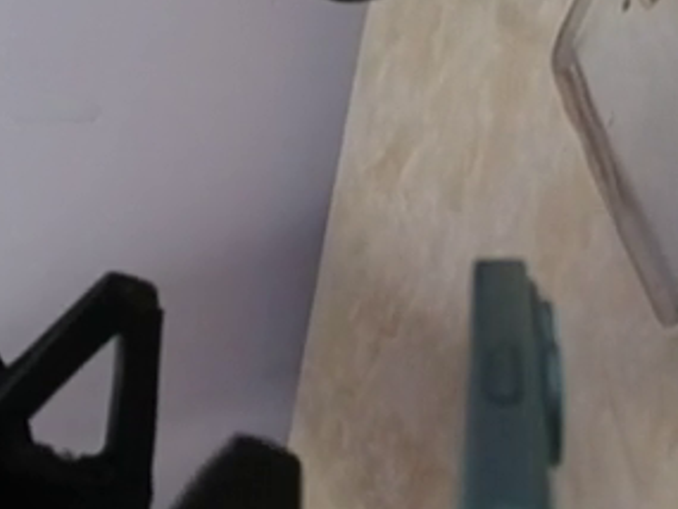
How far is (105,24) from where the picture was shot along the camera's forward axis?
2.334ft

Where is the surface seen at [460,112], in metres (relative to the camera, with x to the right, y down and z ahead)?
(0.055, -0.065, 0.553)

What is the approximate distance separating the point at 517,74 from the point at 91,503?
0.856ft

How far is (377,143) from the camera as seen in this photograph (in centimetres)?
65.7

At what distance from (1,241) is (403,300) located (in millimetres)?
269

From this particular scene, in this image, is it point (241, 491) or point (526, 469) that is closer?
point (526, 469)

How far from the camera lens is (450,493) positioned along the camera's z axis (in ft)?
1.667

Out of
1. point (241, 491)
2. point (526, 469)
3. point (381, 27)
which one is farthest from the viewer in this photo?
point (381, 27)

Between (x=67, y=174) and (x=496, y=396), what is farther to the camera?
(x=67, y=174)

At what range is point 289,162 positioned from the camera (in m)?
0.759

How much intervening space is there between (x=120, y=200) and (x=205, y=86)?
0.282 ft

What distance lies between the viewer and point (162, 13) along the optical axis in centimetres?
71.9

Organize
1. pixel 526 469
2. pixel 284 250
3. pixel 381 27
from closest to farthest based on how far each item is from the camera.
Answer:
pixel 526 469 < pixel 381 27 < pixel 284 250

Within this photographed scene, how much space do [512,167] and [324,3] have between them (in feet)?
0.959

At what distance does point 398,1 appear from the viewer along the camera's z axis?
25.71 inches

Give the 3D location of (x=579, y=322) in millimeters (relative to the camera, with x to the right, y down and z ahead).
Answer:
(85, 24, 423)

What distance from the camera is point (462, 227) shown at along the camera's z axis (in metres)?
0.533

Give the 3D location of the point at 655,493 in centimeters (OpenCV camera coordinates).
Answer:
(9.7, 7.4, 36.2)

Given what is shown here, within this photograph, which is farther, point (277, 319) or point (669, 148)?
point (277, 319)

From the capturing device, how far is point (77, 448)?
2.487 ft

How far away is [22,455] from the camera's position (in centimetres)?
32.1

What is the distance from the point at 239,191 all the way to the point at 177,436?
6.38 inches
